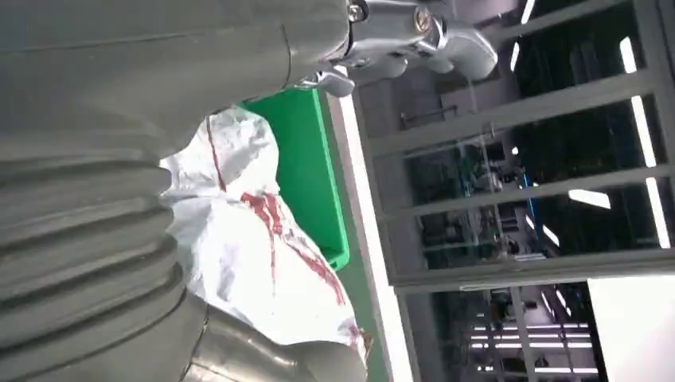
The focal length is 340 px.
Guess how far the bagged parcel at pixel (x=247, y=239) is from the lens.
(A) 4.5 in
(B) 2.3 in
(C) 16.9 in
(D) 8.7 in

D

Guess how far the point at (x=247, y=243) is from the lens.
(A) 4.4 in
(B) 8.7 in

B

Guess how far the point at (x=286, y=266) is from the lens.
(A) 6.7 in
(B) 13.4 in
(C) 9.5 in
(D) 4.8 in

C

